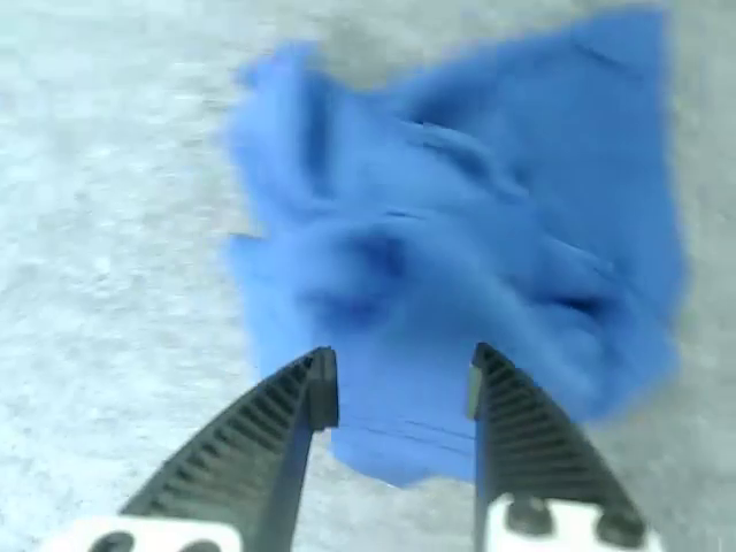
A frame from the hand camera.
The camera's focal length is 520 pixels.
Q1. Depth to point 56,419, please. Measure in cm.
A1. 23 centimeters.

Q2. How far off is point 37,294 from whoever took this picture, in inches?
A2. 8 inches.

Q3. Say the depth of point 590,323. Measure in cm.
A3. 19 centimeters.

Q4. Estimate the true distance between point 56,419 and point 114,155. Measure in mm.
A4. 117 millimeters.

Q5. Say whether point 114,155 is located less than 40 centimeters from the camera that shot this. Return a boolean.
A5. True

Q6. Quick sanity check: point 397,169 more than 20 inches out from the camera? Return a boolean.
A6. False

